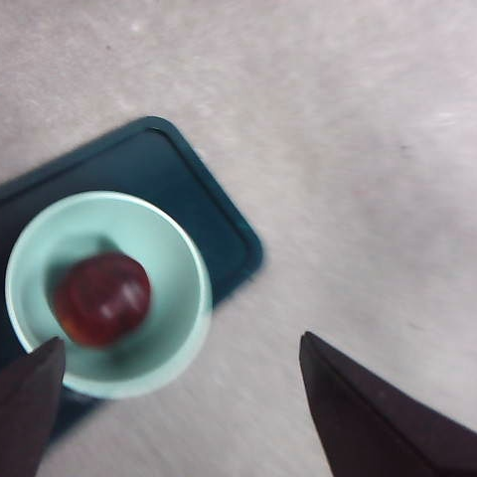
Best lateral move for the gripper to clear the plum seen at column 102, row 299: right.
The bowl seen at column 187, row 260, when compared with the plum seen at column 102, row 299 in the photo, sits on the right.
